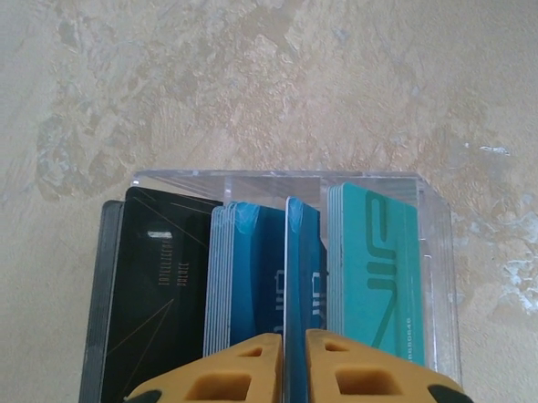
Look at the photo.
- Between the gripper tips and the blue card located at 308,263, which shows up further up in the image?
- The blue card located at 308,263.
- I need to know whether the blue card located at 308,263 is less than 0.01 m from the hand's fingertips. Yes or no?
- No.
